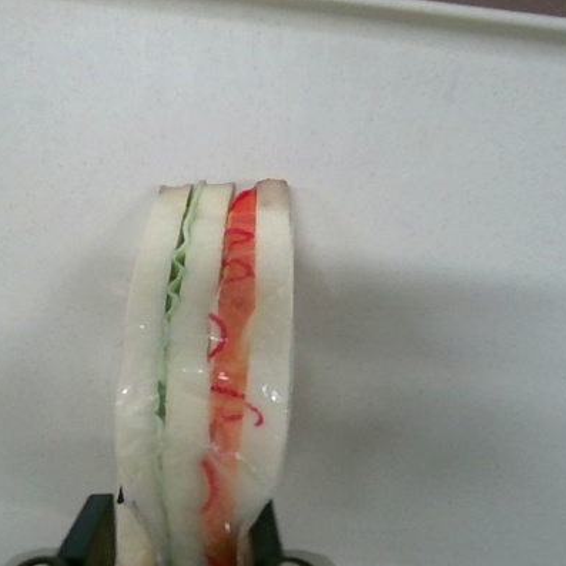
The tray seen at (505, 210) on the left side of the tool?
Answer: No.
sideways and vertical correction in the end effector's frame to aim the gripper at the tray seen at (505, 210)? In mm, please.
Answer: Right 111 millimeters and up 94 millimeters.
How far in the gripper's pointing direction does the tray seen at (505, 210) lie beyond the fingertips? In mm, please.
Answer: About 45 millimeters.
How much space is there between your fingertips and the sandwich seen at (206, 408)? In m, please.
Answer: About 0.043 meters.
